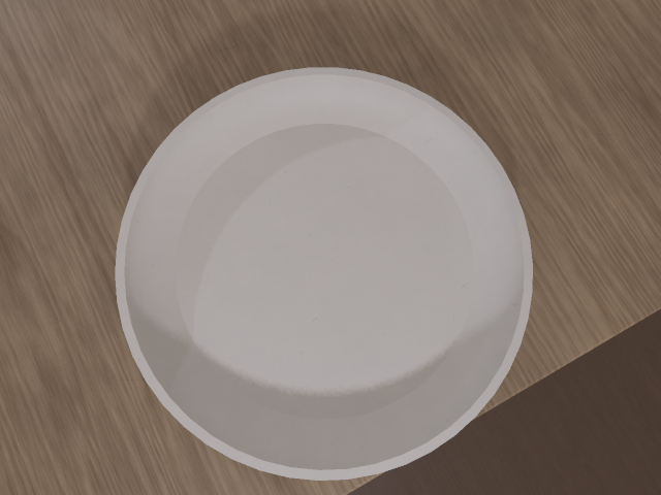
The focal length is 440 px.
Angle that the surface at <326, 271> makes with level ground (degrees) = 0
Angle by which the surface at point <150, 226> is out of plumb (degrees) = 43
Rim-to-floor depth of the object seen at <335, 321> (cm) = 2.3
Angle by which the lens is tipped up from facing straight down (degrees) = 11
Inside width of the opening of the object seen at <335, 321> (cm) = 21.6
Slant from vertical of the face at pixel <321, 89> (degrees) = 33
